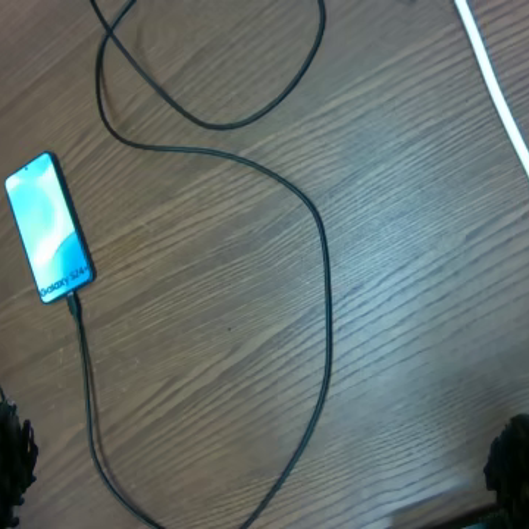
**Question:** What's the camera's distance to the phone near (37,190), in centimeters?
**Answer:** 52.9cm

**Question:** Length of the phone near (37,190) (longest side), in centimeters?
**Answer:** 15.7cm

